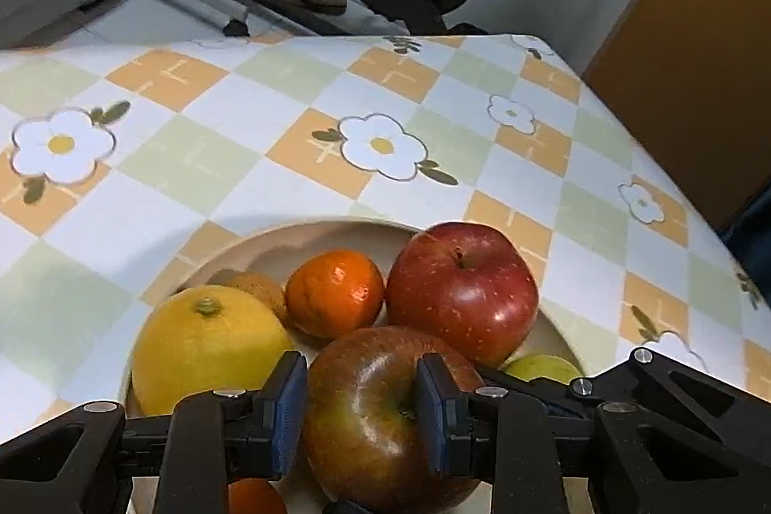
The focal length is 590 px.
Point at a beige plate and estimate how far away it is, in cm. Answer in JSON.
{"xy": [274, 252], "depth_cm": 23.9}
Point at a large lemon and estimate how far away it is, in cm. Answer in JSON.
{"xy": [208, 337], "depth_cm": 16.3}
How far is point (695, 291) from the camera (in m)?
0.351
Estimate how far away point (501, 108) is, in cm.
41.0
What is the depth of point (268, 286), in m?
0.226
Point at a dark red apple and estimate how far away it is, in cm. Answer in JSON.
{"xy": [457, 284], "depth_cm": 21.1}
